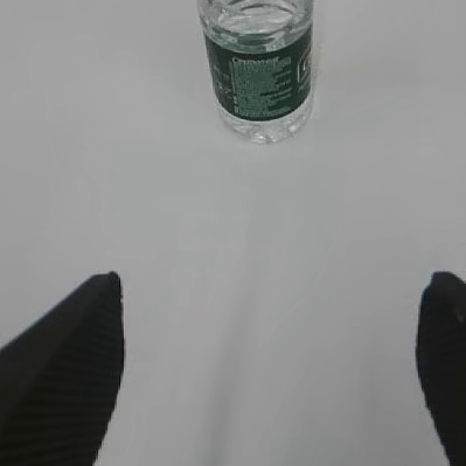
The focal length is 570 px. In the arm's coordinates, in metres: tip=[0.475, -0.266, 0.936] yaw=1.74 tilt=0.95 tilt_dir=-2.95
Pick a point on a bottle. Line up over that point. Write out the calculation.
Bottle: pixel (255, 29)
Going straight down, the gripper lands at: (274, 407)
Offset right in the image ≈ -0.005 m
Offset up in the image ≈ 0.158 m
Image right, in the arm's axes = (cos(yaw), sin(yaw)) = (cos(1.74), sin(1.74)) = (-0.168, 0.986)
Image up, in the arm's axes = (-sin(yaw), cos(yaw)) = (-0.986, -0.168)
Move = offset right × image right + offset up × image up = -0.005 × (-0.168, 0.986) + 0.158 × (-0.986, -0.168) = (-0.155, -0.031) m
Target = tip + move = (0.475, -0.266) + (-0.155, -0.031) = (0.320, -0.297) m
Length of the move = √((-0.155)² + (-0.031)²) = 0.158 m
Lined up before the move (within 0.02 m)? 0.158 ≥ 0.02, so no
